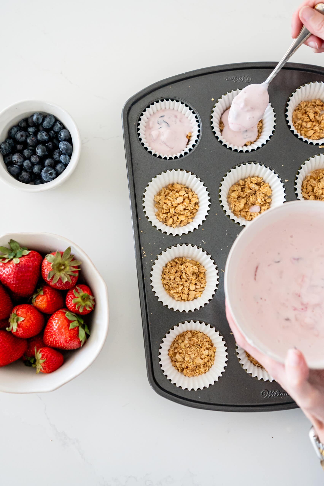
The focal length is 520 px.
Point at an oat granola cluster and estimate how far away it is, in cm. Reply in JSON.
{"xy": [192, 353], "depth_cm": 59.2}
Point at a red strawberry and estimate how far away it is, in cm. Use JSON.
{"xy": [65, 330], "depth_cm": 51.8}
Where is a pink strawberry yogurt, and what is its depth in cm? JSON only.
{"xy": [167, 132], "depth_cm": 60.3}
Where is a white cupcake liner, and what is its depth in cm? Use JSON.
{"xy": [201, 378], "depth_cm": 58.4}
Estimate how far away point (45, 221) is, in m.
0.614
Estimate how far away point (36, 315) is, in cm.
52.4
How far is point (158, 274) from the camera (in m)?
0.593
